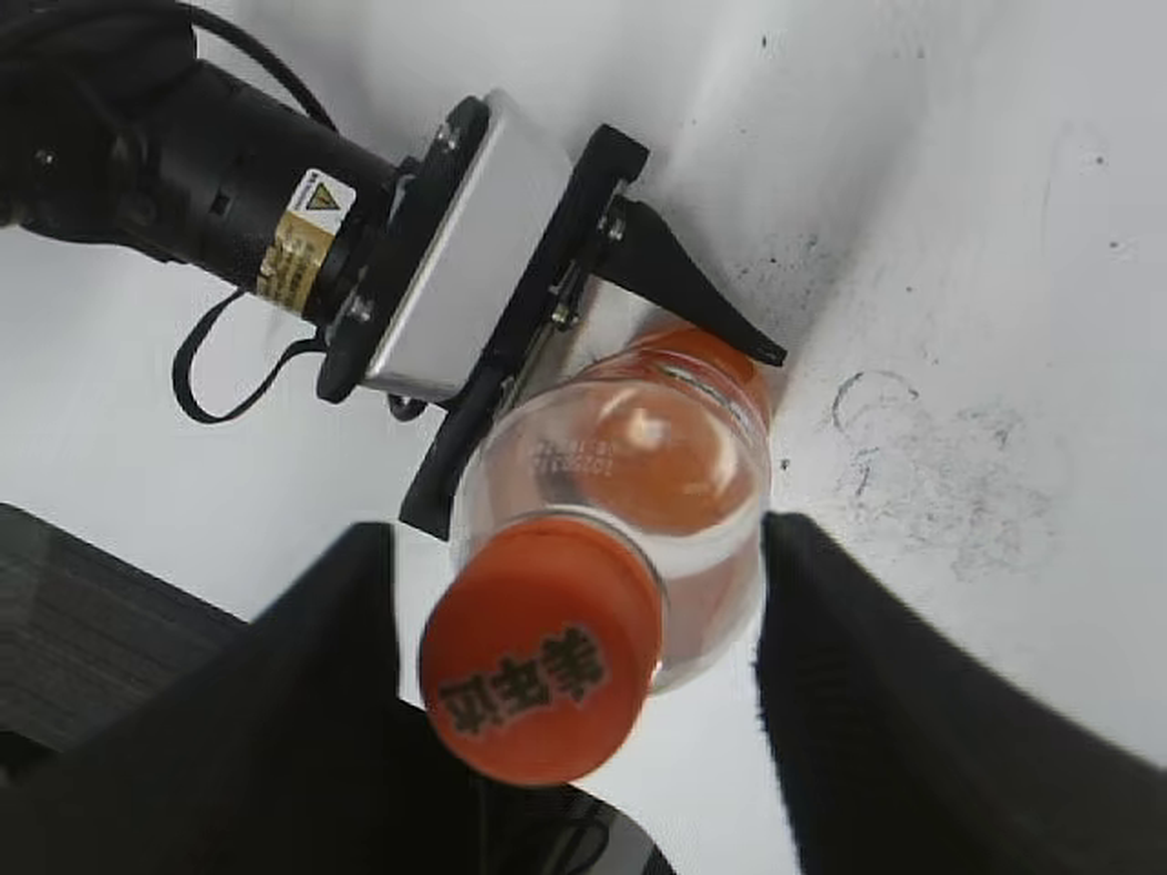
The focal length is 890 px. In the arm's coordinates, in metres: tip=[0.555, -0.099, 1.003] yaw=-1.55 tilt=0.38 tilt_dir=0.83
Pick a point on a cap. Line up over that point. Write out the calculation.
Cap: pixel (540, 651)
Spot straight below the gripper: (579, 590)
Error right in the picture ~ 0.000 m
Error up in the picture ~ 0.000 m
Picture right, in the arm's axes = (cos(yaw), sin(yaw)) = (cos(-1.55), sin(-1.55)) = (0.021, -1.000)
Picture up, in the arm's axes = (-sin(yaw), cos(yaw)) = (1.000, 0.021)
Move = error right * picture right + error up * picture up = 0.000 * (0.021, -1.000) + 0.000 * (1.000, 0.021) = (0.000, 0.000) m
Goal = tip + move = (0.555, -0.099) + (0.000, 0.000) = (0.555, -0.099) m
Distance to move = sqrt(0.000**2 + 0.000**2) = 0.000 m
Lined up to begin with (within 0.02 m)? 0.000 < 0.02, so yes
